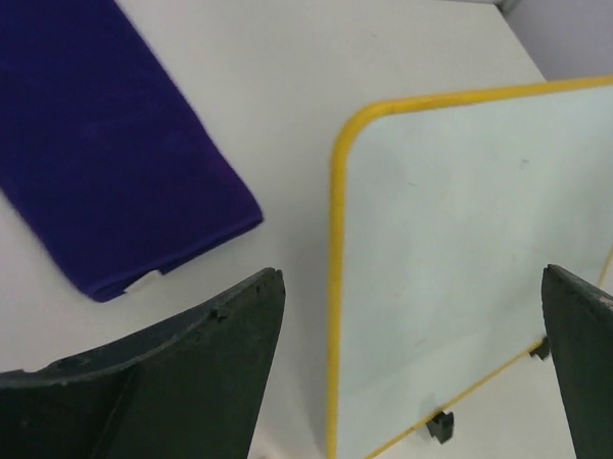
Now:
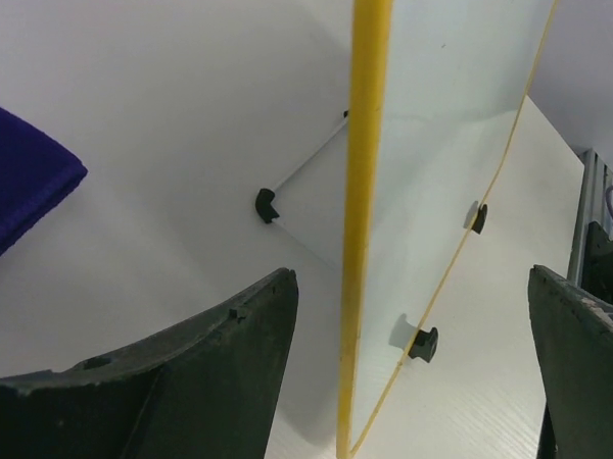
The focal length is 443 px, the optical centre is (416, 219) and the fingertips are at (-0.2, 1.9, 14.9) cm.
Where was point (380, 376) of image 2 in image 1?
[382, 421]
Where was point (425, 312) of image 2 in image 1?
[454, 399]
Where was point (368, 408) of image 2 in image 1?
[365, 444]
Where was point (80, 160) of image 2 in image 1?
[261, 211]
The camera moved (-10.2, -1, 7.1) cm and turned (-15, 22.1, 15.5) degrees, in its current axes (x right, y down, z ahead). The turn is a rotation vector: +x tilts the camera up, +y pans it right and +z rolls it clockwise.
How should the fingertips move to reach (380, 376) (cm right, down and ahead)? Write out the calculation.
In image 1: (382, 421)
Lens distortion: small
With the camera's turn undone = (382, 421) rotated by (15, -22.1, -15.5) degrees = (251, 329)
Parallax in x = 251 - 380 = -129 px
Pixels from centre = 251 - 416 = -165 px
Depth = (focal length * move right - pixels from centre * move ahead) / parallax = (443 * (-10.2) - (-165) * 7.1) / (-129) = (-4518.6 - (-1171.5)) / (-129) = -3347.1 / (-129) = 25.9 cm
Right of the camera = (x - centre x) * depth / focal length = (380 - 416) * 25.9 / 443 = -2.1 cm
Down from the camera = (y - centre y) * depth / focal length = (376 - 219) * 25.9 / 443 = 9.2 cm
From the fingertips = (right, down, depth) - fingertips = (-2.1, 9.2, 25.9) - (-0.2, 1.9, 14.9) = (-1.9, 7.3, 11.0) cm
Between the fingers? no
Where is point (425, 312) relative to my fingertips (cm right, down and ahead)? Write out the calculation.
In image 1: (454, 399)
Lens distortion: small
With the camera's turn undone = (454, 399) rotated by (15, -22.1, -15.5) degrees = (314, 284)
Parallax in x = 314 - 425 = -111 px
Pixels from centre = 314 - 416 = -102 px
Depth = (focal length * move right - pixels from centre * move ahead) / parallax = (443 * (-10.2) - (-102) * 7.1) / (-111) = (-4518.6 - (-724.2)) / (-111) = -3794.4 / (-111) = 34.2 cm
Right of the camera = (x - centre x) * depth / focal length = (425 - 416) * 34.2 / 443 = 0.7 cm
Down from the camera = (y - centre y) * depth / focal length = (312 - 219) * 34.2 / 443 = 7.2 cm
From the fingertips = (right, down, depth) - fingertips = (0.7, 7.2, 34.2) - (-0.2, 1.9, 14.9) = (0.9, 5.3, 19.3) cm
Between the fingers? no
